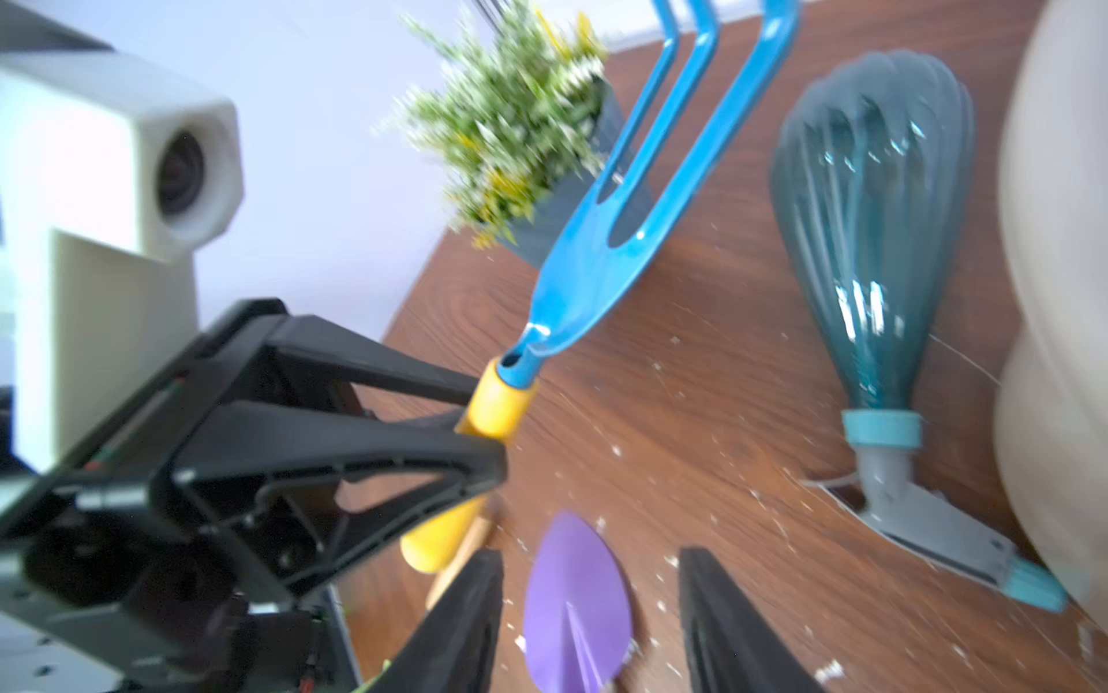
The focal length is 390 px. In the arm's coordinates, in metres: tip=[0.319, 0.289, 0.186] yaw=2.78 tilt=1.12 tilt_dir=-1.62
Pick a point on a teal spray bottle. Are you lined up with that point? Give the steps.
Teal spray bottle: at (868, 239)
Going straight down, the gripper lands at: (740, 596)
Gap right in the image ≈ 0.103 m
Gap up in the image ≈ 0.136 m
Image right, in the arm's axes = (cos(yaw), sin(yaw)) = (cos(2.78), sin(2.78)) = (-0.935, 0.354)
Image up, in the arm's axes = (-sin(yaw), cos(yaw)) = (-0.354, -0.935)
Move = gap right × image right + gap up × image up = 0.103 × (-0.935, 0.354) + 0.136 × (-0.354, -0.935) = (-0.144, -0.091) m
New position = tip + move = (0.319, 0.289) + (-0.144, -0.091) = (0.175, 0.198) m
Distance to move = √((-0.144)² + (-0.091)²) = 0.170 m
Lined up (within 0.02 m)? 0.170 ≥ 0.02, so no
